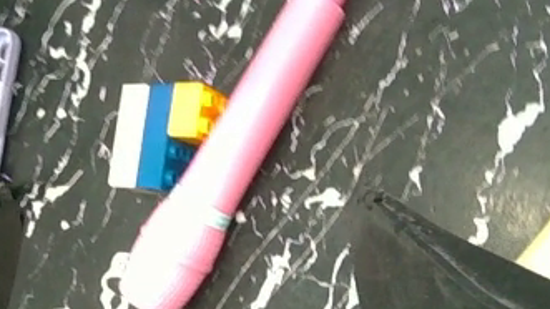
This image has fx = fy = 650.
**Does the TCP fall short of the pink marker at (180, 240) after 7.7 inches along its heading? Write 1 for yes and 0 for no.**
0

